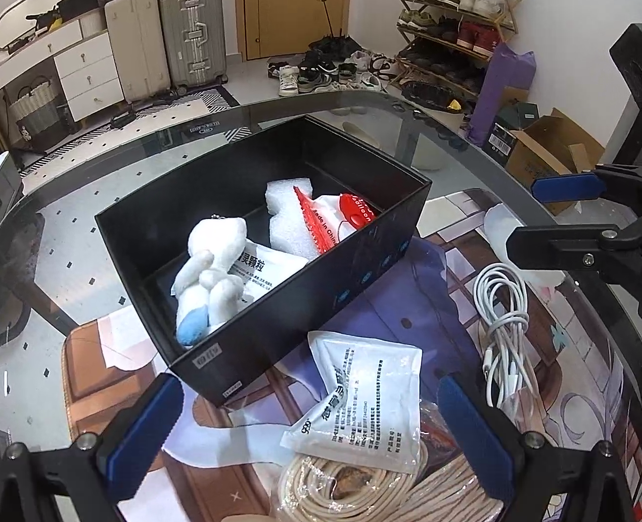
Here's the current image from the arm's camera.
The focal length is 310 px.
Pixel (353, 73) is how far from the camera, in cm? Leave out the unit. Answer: 157.6
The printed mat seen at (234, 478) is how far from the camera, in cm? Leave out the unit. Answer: 12.9
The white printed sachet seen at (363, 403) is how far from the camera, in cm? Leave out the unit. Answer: 14.9
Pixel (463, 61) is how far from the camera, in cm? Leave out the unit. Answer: 129.9
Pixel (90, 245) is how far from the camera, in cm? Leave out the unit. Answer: 76.8
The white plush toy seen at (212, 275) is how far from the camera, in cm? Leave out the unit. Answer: 14.3
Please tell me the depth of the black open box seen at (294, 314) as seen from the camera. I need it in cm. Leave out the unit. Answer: 14.7
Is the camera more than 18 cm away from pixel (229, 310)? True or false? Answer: False
